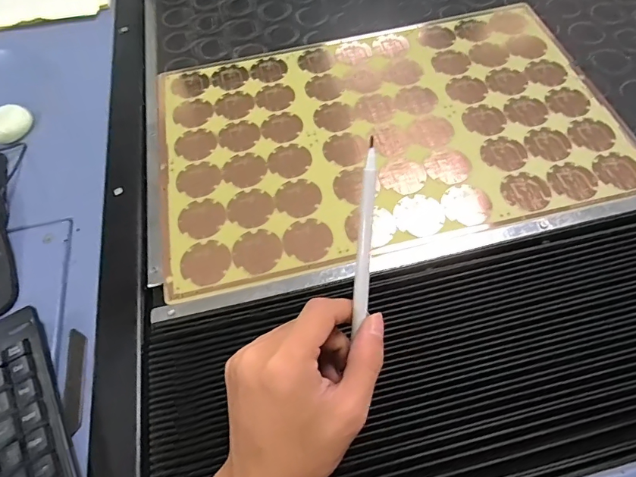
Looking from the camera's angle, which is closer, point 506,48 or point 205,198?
point 205,198

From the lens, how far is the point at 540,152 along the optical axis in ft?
1.39

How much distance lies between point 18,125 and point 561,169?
0.60 m

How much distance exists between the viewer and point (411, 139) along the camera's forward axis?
443mm

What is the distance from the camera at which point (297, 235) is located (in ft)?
1.30

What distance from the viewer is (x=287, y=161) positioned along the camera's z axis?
437 mm

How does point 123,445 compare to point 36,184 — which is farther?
point 36,184

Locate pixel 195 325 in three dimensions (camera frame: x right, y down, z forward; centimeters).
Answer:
(-10.3, 7.3, 36.5)

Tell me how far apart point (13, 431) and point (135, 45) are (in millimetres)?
461

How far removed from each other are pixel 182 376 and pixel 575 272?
335mm

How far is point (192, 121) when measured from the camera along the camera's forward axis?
47.6cm

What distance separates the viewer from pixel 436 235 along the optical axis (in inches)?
15.25

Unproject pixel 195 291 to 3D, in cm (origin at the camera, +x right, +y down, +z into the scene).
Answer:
(-10.6, 4.6, 37.6)

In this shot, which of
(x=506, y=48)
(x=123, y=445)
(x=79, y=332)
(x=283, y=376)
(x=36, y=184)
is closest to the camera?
(x=283, y=376)

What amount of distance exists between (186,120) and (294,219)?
0.597ft

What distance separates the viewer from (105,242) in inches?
16.12

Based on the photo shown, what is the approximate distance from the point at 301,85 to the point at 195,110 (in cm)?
12.4

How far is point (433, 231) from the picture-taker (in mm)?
389

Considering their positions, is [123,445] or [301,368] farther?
[123,445]

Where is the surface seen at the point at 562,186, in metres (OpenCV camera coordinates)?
(0.231, -0.050, 0.399)

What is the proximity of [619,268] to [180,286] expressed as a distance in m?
0.38

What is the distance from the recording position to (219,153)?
0.45m

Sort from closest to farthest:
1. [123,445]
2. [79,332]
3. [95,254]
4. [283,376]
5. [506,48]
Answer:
1. [283,376]
2. [123,445]
3. [79,332]
4. [95,254]
5. [506,48]
